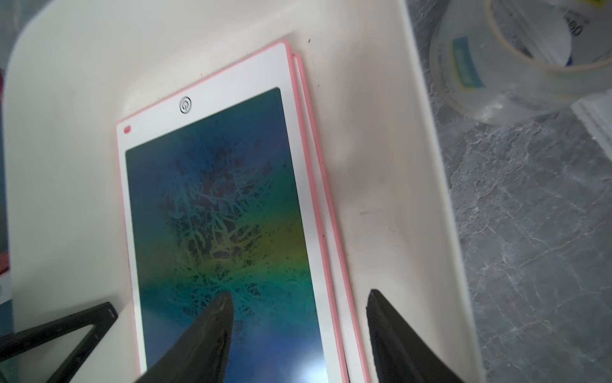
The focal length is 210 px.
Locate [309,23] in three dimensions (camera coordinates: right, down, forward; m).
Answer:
(0.002, -0.123, 0.164)

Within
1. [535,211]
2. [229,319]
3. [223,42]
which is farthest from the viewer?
[223,42]

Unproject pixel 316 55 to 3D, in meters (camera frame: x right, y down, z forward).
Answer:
(0.008, -0.098, 0.162)

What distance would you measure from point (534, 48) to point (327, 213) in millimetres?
184

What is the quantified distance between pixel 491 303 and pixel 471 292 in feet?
0.044

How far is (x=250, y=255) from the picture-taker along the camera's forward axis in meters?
0.166

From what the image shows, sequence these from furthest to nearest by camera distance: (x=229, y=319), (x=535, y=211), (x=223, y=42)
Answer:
(x=223, y=42) > (x=535, y=211) > (x=229, y=319)

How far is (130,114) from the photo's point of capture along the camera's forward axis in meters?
0.193

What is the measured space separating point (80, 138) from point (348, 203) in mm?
263

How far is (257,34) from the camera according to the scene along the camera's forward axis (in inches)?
6.66

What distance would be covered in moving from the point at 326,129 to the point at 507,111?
11.6 cm

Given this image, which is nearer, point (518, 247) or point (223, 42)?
point (518, 247)

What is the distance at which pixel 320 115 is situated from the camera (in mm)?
162

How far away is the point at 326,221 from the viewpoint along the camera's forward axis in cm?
16.6

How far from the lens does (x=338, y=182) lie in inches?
6.49

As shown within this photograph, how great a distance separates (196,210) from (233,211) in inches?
1.31

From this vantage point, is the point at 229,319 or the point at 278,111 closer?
the point at 229,319

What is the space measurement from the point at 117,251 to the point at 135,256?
0.022 m

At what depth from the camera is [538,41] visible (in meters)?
0.152

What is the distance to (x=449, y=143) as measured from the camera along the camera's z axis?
161 mm

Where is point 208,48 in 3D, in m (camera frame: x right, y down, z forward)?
(-0.083, -0.113, 0.176)

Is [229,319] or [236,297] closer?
[229,319]

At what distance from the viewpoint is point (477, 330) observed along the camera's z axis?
15.5cm
